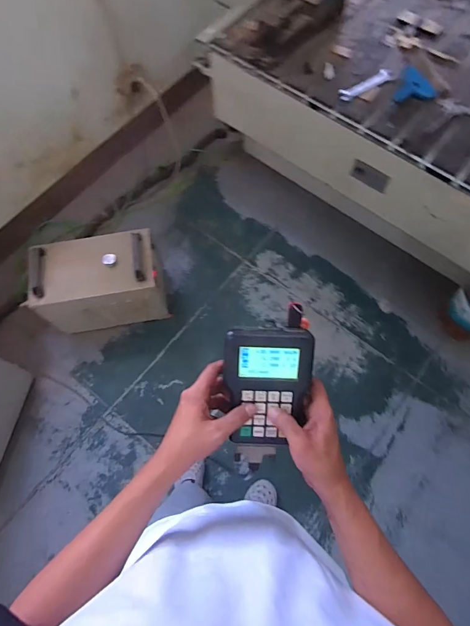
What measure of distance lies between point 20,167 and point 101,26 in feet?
2.165

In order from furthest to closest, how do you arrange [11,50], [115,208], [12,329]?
[115,208]
[12,329]
[11,50]

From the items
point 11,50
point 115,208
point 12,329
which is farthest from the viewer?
point 115,208

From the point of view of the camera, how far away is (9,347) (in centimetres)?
162.0

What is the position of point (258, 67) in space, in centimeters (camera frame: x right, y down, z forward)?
(7.4, -77.1, 118.5)

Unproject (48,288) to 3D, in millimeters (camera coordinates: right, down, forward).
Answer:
(-696, -89, 1385)

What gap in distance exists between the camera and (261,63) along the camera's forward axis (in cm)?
118.0

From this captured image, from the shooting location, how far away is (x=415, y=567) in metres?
1.367

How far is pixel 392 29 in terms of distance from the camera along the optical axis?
4.091ft

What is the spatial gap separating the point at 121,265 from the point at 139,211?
0.562m

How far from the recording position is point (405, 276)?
5.593ft

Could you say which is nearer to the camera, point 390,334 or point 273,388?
point 273,388

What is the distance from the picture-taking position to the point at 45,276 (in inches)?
54.12

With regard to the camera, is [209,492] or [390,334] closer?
[209,492]

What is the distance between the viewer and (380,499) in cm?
140.7

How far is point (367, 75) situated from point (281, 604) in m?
1.352

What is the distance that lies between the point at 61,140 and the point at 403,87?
138.5cm

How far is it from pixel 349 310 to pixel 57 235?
149.8 cm

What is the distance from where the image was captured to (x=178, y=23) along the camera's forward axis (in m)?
1.687

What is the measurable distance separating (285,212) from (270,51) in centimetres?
83.1

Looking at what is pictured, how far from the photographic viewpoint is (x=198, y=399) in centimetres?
44.1

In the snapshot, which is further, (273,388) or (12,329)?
(12,329)

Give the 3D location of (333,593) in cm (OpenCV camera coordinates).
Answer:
(9.6, 27.6, 35.8)
